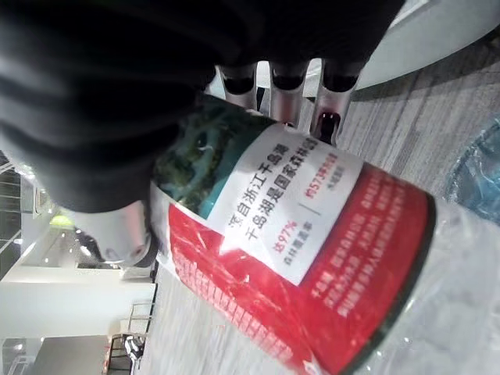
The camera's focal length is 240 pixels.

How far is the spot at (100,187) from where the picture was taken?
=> 5.5 centimetres
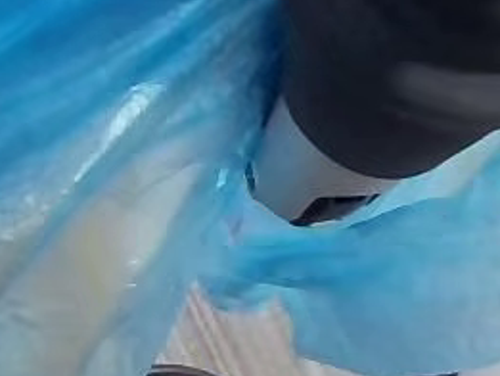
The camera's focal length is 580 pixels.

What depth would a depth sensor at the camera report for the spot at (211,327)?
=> 73.0 centimetres
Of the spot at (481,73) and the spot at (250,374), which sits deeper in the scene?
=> the spot at (250,374)
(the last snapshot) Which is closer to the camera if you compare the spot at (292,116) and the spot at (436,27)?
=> the spot at (436,27)
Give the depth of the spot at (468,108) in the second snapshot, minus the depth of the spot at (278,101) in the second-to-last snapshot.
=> -5.5 centimetres
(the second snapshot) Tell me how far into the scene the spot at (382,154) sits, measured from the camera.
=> 8.9 centimetres
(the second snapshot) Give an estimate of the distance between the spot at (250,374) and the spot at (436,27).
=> 72.8 centimetres
